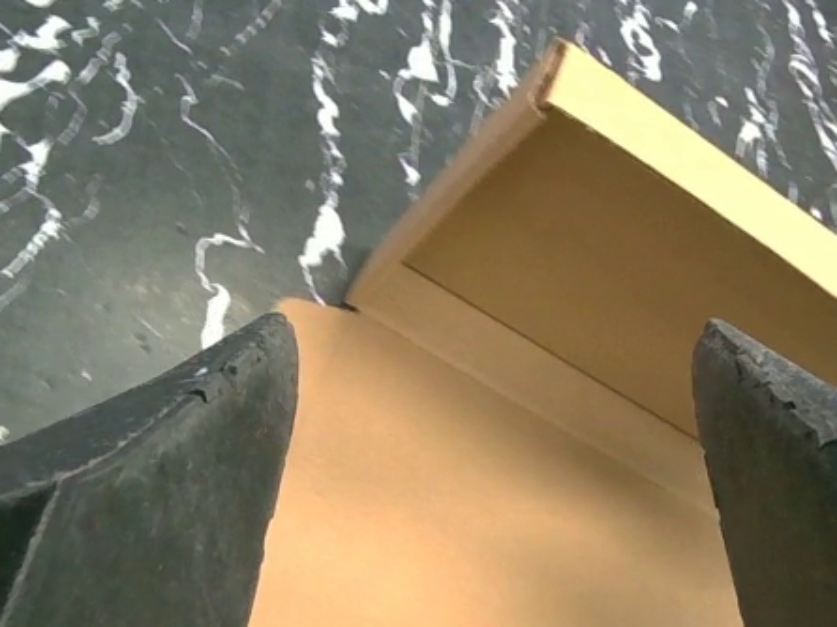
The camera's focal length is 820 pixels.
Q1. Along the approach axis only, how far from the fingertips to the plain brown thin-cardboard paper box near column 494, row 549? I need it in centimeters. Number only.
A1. 1.9

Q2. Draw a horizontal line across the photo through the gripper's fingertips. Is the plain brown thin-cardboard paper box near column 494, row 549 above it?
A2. no

